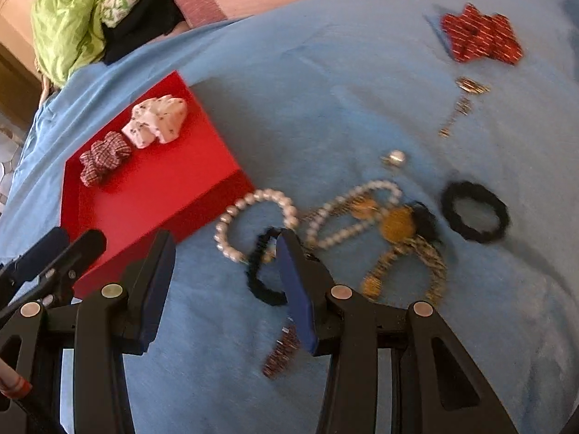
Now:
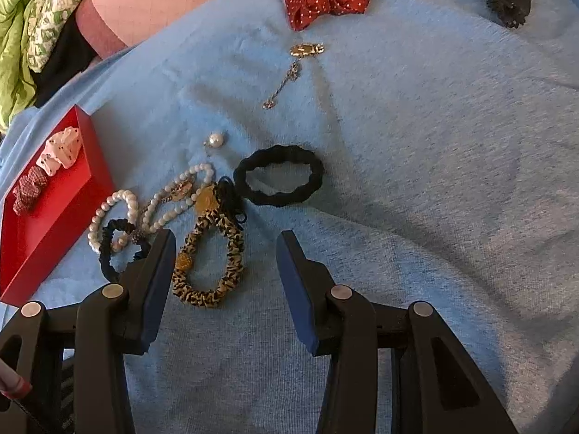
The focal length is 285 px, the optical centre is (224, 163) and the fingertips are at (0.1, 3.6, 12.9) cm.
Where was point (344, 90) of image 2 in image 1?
[510, 140]
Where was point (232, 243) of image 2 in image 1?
[440, 274]
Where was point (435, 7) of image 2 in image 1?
[568, 81]
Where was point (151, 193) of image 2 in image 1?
[316, 201]
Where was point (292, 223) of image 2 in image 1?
[488, 260]
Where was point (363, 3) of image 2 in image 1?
[517, 56]
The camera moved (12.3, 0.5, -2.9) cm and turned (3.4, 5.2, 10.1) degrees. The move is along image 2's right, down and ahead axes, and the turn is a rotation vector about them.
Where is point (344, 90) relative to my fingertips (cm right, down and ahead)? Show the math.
In image 1: (510, 140)
Lens distortion: too large to triangulate
Estimated depth ≈ 19.2 cm
Right of the camera ≈ 8.8 cm
Down from the camera ≈ -5.4 cm
Offset = (right, down, depth) − fingertips = (8.8, -5.4, 19.2) − (0.1, 3.6, 12.9) = (8.7, -9.0, 6.3) cm
Between the fingers? no
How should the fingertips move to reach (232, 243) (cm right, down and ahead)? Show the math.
In image 1: (440, 274)
Lens distortion: too large to triangulate
Estimated depth ≈ 16.5 cm
Right of the camera ≈ 0.5 cm
Down from the camera ≈ 4.8 cm
Offset = (right, down, depth) − fingertips = (0.5, 4.8, 16.5) − (0.1, 3.6, 12.9) = (0.4, 1.2, 3.6) cm
Between the fingers? no
